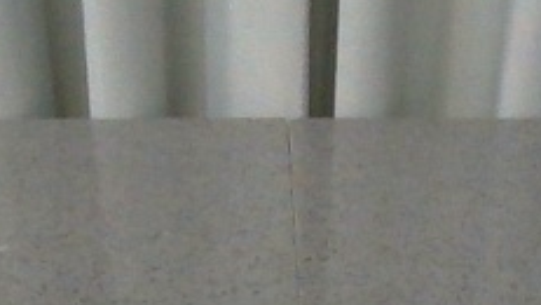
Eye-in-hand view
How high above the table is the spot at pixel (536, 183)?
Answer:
0.0 centimetres
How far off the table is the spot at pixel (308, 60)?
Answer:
3.0 centimetres
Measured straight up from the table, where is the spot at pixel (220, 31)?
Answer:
5.1 centimetres
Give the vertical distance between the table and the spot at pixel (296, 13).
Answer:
6.8 centimetres
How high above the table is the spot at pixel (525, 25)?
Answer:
6.1 centimetres
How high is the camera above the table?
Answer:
23.5 centimetres
